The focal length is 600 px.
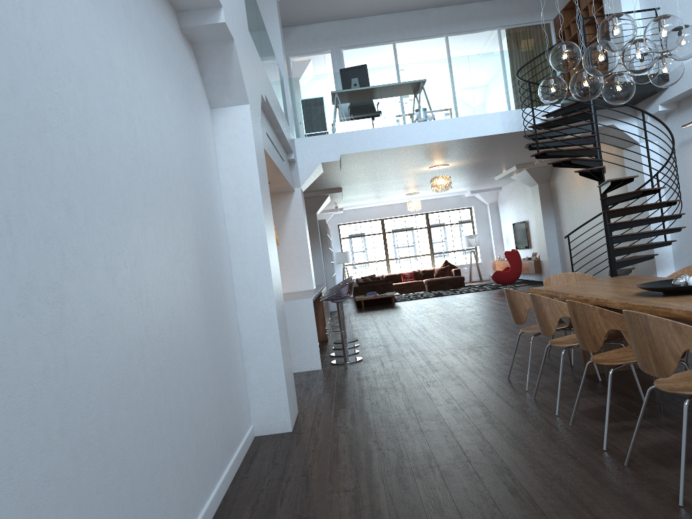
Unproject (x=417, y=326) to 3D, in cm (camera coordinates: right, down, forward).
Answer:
(120, 113, 1009)

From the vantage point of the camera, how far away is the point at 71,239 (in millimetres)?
1963

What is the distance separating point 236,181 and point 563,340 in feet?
9.05

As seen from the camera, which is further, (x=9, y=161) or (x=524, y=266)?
(x=524, y=266)

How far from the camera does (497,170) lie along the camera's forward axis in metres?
14.8

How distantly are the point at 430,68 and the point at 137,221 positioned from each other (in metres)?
8.17

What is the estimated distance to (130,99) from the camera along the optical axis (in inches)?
108

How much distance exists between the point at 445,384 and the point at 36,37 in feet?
14.7

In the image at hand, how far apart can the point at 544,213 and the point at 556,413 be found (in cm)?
1166

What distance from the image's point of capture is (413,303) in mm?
14735

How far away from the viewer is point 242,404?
14.3ft

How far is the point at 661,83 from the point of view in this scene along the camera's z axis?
14.4 feet

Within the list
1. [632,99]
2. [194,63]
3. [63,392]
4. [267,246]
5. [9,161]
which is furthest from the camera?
[632,99]

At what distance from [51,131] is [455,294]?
14407mm

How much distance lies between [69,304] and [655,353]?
8.10ft

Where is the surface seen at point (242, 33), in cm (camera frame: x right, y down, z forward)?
(-82, -181, 479)

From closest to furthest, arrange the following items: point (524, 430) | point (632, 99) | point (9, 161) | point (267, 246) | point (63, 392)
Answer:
point (9, 161) < point (63, 392) < point (524, 430) < point (267, 246) < point (632, 99)

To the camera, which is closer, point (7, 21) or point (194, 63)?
point (7, 21)

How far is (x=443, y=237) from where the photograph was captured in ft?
68.4

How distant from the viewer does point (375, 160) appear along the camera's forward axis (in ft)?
35.6

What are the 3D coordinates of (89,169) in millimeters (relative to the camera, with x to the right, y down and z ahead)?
(-933, -328, 2179)

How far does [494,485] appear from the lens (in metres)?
3.09

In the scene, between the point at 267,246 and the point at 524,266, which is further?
the point at 524,266
